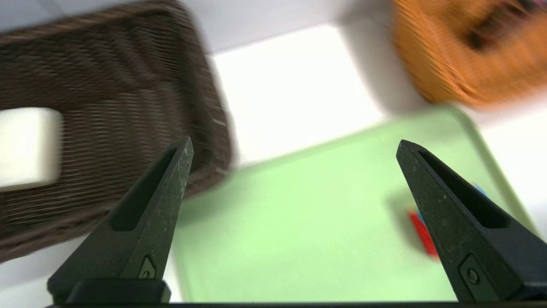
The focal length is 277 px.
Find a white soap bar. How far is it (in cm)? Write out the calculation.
Pixel: (27, 148)
Endpoints: (30, 107), (30, 187)
Span in the image = 187 − 107 = 80 px
True span ≈ 9.2 cm
Depth = focal length × true span ÷ span in the image = 277 × 9.2 ÷ 80 = 31.9 cm
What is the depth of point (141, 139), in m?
0.33
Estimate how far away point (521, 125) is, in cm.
35.4
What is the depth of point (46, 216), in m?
0.30
